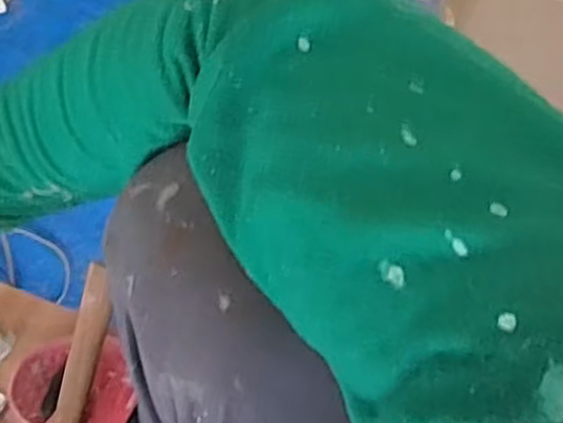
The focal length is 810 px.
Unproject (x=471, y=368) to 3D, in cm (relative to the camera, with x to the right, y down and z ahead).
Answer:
(4.5, 3.8, 19.9)

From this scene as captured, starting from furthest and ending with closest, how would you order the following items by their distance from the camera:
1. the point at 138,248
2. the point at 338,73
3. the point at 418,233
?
1. the point at 138,248
2. the point at 338,73
3. the point at 418,233

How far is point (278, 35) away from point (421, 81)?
5.7 centimetres

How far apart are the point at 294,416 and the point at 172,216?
91 mm

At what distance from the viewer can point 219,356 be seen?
301mm

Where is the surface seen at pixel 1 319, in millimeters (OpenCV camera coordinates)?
(-282, 109, 787)

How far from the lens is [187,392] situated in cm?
31.8

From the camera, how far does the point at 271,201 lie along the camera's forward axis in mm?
270

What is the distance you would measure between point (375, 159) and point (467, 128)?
29mm

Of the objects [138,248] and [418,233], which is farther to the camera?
[138,248]

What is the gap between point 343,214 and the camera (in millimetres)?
244

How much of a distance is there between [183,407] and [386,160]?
0.14m

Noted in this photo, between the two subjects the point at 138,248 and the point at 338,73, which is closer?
the point at 338,73

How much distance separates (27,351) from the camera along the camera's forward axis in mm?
792

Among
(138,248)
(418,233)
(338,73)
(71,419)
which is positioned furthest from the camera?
(71,419)

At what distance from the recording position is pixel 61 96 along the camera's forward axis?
35.5 cm

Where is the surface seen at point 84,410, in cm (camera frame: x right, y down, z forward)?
(-18.0, 18.2, 72.0)

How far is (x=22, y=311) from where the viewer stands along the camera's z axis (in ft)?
2.64

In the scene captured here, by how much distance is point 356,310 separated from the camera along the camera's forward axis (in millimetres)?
238

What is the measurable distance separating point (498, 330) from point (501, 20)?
1531mm

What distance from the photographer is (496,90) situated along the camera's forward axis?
0.26 m

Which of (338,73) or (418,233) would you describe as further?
(338,73)

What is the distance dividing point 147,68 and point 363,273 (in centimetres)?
13.7
